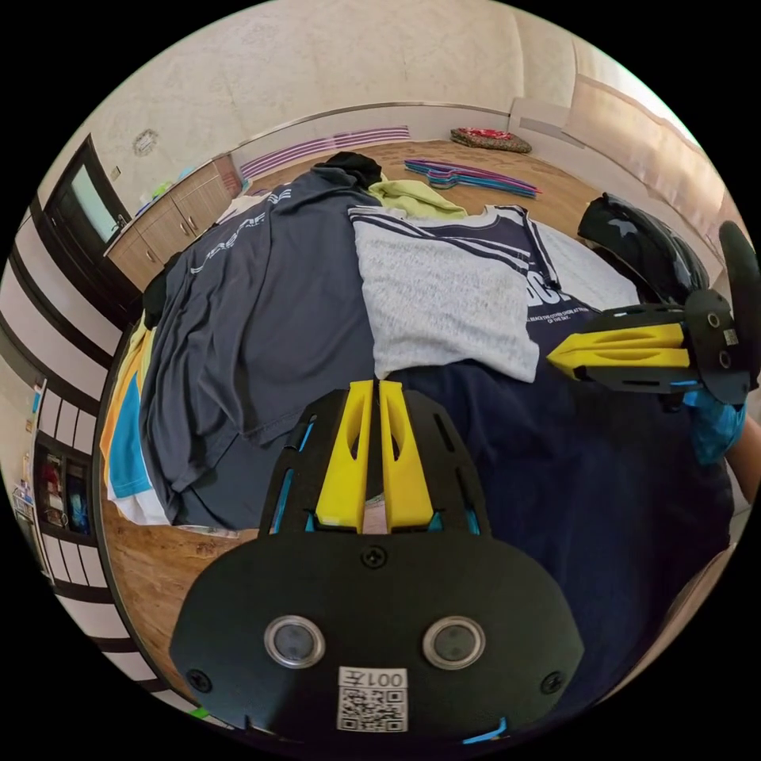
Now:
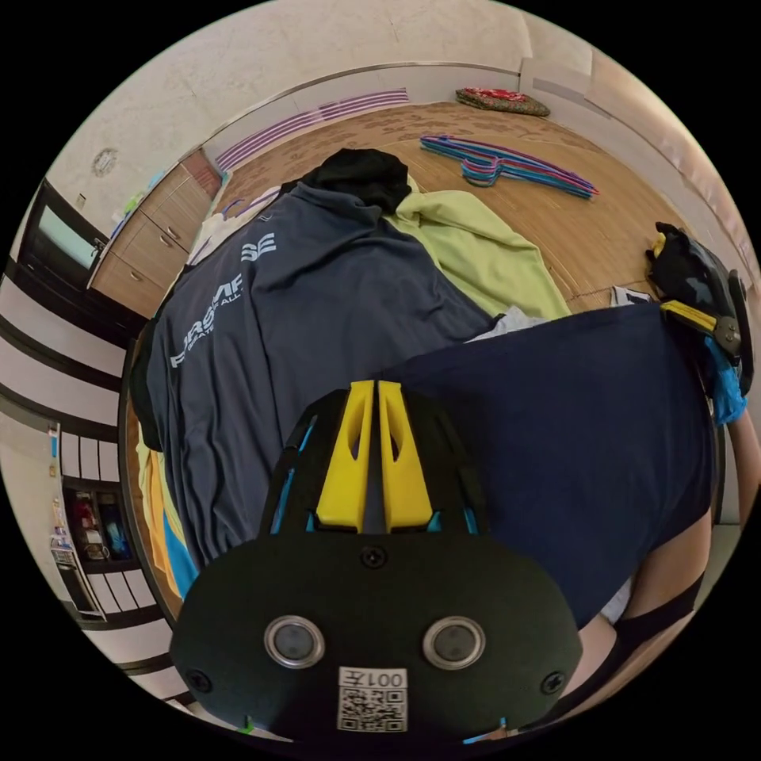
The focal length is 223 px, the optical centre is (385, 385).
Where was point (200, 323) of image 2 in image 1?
[223, 243]
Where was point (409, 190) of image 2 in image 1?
[380, 179]
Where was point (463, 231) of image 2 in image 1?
[409, 197]
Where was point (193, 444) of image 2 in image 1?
[191, 304]
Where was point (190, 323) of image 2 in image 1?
[214, 246]
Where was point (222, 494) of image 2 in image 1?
[200, 327]
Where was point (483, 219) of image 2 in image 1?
[425, 193]
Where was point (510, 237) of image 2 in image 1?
[443, 203]
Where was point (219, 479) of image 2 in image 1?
[203, 317]
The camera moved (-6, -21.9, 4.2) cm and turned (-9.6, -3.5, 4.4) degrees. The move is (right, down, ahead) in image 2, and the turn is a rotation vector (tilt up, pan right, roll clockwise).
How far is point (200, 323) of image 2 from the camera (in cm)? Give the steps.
In image 1: (223, 243)
Lens distortion: too large to triangulate
Estimated depth ≈ 24.7 cm
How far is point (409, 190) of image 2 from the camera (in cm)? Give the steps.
In image 1: (380, 179)
Lens distortion: too large to triangulate
Estimated depth ≈ 23.3 cm
